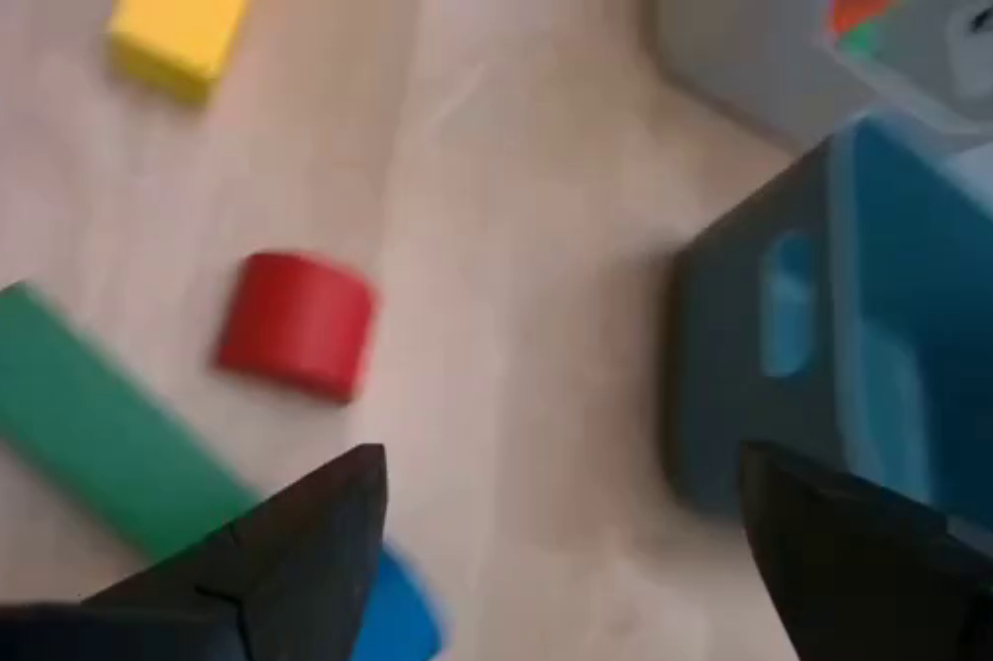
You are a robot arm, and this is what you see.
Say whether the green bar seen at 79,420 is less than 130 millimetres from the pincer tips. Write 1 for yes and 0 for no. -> 1
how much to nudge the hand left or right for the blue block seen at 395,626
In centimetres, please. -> 3 to the left
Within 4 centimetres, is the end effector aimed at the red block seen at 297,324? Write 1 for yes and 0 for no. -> 0
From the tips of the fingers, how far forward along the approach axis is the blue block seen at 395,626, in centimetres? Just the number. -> 2
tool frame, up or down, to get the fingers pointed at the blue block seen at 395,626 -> down
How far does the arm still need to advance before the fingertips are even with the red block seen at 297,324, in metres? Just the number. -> 0.05
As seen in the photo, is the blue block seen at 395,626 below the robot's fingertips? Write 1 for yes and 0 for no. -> 1
